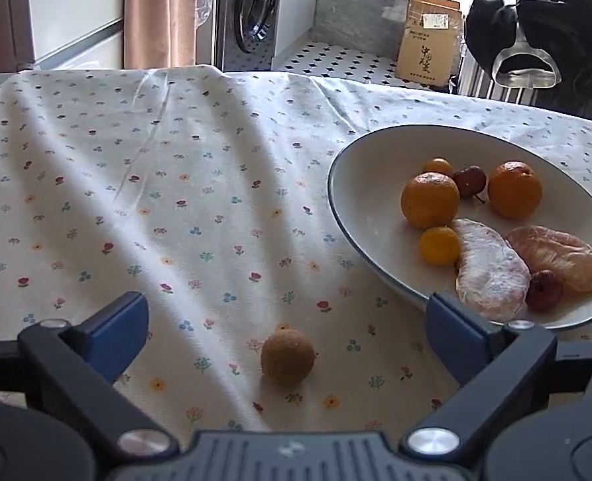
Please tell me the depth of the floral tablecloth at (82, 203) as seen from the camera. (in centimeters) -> 29.1 centimeters.
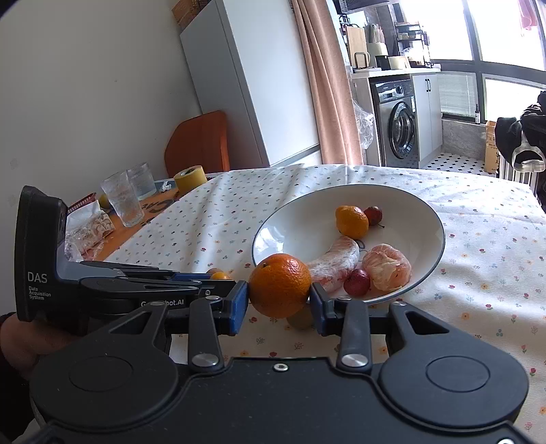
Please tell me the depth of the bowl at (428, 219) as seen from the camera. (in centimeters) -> 24.4 centimeters.
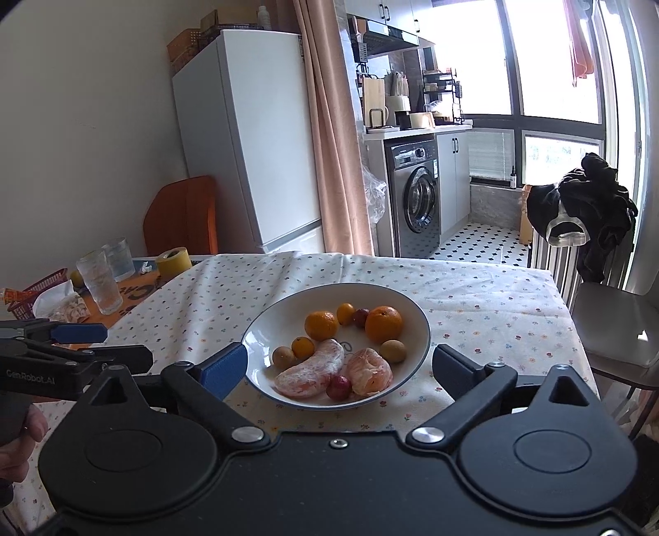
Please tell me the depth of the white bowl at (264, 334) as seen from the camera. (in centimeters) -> 35.6 centimeters.
